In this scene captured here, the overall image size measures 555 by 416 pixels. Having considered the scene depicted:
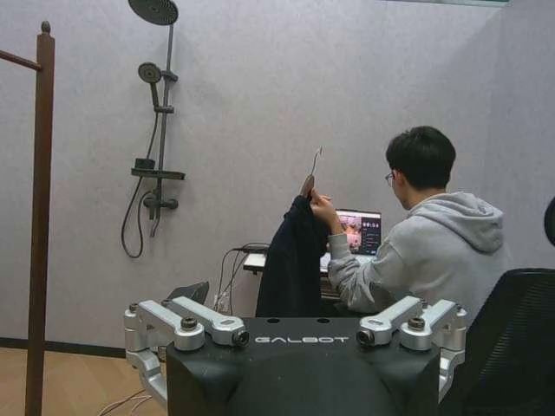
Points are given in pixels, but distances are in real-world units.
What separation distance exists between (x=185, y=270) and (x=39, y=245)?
0.932 m

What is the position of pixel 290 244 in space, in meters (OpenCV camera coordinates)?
(0.046, 0.091, 0.894)

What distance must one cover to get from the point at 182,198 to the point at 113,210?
42.1 centimetres

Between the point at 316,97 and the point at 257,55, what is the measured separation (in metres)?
0.415

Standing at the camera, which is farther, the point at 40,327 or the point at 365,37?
the point at 365,37

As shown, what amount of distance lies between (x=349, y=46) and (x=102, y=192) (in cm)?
165.5

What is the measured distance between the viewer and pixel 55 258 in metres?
2.026

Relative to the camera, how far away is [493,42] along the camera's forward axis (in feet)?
6.204

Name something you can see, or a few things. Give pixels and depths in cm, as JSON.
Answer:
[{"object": "garment", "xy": [295, 256], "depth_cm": 90.8}]

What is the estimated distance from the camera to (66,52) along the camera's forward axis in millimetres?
1978

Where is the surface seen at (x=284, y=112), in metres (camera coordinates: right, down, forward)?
(0.060, -0.559, 1.946)

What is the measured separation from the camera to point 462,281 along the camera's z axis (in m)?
0.856

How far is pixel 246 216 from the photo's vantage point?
1.977 metres

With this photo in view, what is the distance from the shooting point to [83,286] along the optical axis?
2027mm

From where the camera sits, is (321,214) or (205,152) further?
(205,152)

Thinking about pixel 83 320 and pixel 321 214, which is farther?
pixel 83 320

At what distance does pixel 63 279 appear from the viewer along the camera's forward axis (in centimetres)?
203.0

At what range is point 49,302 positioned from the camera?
6.687 feet
